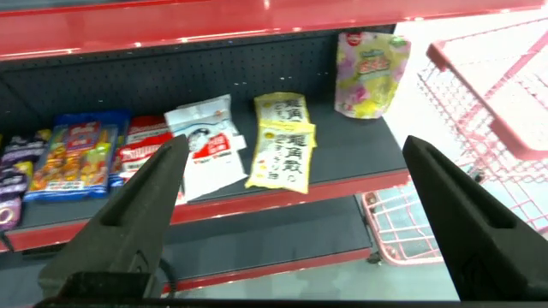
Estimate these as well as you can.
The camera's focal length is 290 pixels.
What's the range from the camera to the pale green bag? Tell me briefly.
66.5 centimetres, roughly.
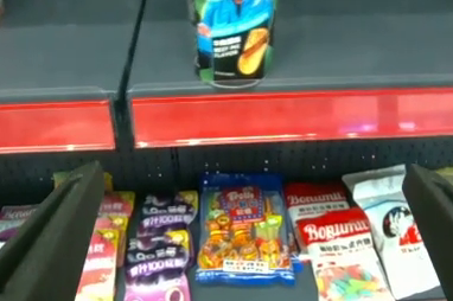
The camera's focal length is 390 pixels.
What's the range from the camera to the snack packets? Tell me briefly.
69.1 centimetres, roughly.
